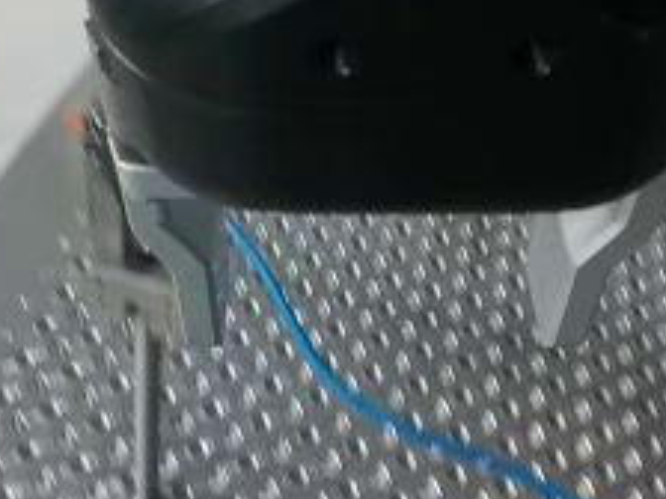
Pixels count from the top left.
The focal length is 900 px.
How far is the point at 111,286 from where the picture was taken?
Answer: 243 millimetres
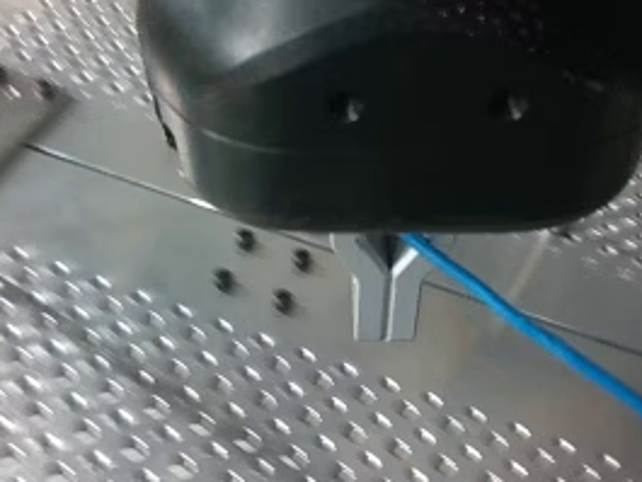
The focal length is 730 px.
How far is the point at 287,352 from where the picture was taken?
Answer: 332 millimetres
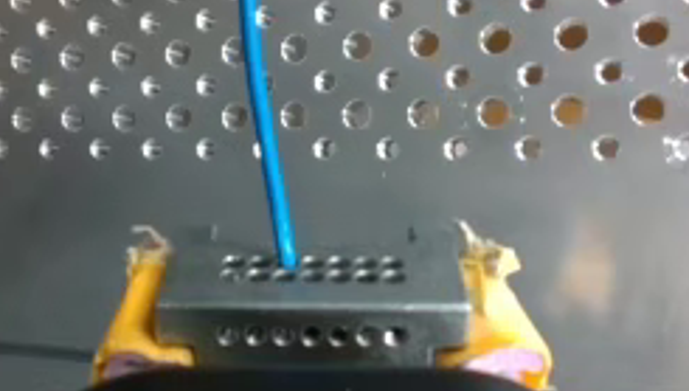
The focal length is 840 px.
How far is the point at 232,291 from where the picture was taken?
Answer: 114 millimetres
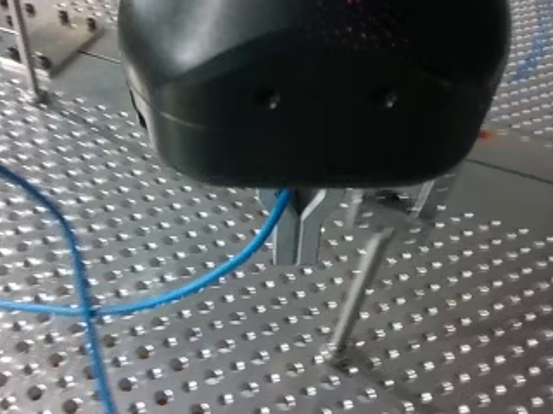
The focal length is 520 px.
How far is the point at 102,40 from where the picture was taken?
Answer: 506 millimetres
